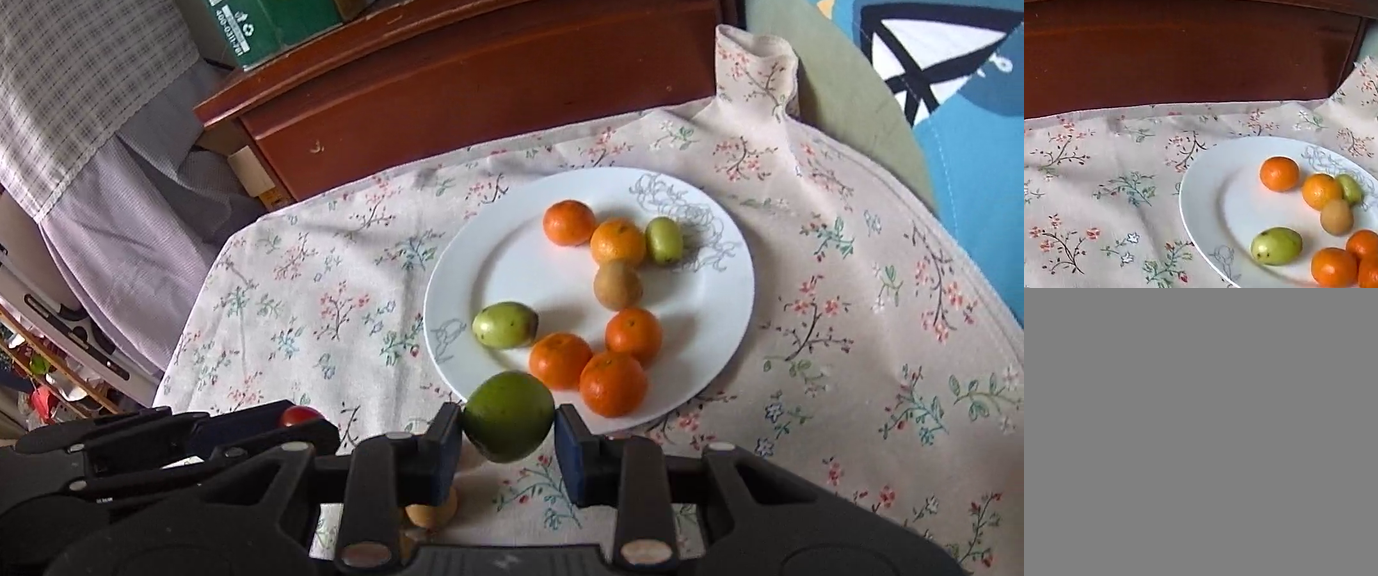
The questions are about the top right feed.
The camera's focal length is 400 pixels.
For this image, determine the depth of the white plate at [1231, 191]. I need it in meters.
0.333
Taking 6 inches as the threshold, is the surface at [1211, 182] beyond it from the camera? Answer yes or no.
Yes
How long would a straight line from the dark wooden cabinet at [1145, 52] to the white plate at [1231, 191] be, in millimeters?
154
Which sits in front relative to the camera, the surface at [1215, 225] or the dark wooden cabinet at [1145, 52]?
surface at [1215, 225]
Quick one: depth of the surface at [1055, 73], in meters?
0.348
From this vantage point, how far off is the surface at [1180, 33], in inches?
14.6
